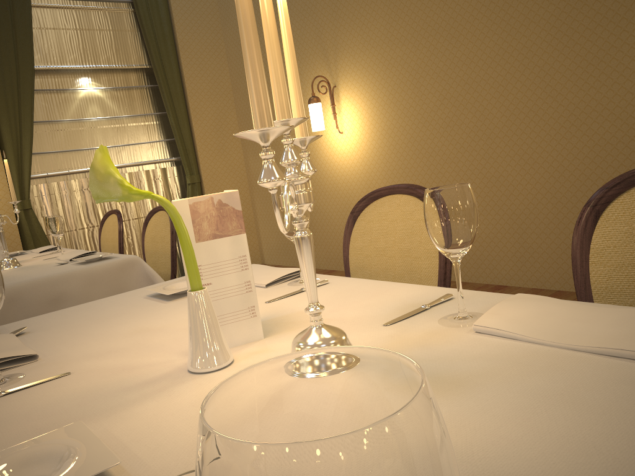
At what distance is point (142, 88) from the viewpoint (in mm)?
5770

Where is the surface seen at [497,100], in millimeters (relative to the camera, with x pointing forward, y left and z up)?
(3656, -1194, 913)

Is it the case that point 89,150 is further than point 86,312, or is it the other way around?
point 89,150

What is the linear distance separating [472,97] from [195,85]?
10.6 ft

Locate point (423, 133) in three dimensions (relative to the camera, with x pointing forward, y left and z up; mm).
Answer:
(4189, -810, 796)

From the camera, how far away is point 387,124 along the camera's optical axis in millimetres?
4453

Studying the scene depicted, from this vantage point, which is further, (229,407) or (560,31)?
(560,31)

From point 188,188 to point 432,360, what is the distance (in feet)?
17.8

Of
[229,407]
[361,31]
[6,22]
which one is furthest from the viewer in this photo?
[6,22]

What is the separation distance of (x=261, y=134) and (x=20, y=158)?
16.5 ft

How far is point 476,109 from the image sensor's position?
3.79 metres

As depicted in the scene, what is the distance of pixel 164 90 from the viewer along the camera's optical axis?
18.6 ft

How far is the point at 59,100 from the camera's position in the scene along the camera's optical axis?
5.27 meters

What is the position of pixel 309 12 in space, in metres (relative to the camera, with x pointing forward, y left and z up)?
(4.90, 0.07, 2.01)

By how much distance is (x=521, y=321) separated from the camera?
828 mm

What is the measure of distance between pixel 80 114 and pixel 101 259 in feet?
10.8

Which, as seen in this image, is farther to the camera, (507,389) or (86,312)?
(86,312)

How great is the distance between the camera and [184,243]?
0.87 m

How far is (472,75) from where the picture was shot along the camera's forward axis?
3.76 meters

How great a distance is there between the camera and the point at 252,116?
2.02ft

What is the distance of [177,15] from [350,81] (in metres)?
2.27

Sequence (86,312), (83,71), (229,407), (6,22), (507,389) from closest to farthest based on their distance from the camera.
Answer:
(229,407), (507,389), (86,312), (6,22), (83,71)

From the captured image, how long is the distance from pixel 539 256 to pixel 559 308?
301 cm
